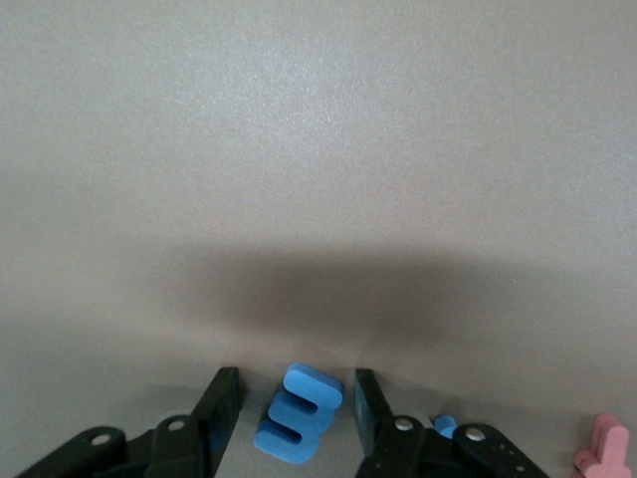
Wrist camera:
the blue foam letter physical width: 24 mm
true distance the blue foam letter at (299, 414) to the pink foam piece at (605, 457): 119 mm
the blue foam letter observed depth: 147 mm
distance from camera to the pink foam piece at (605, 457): 148 mm
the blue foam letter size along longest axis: 38 mm
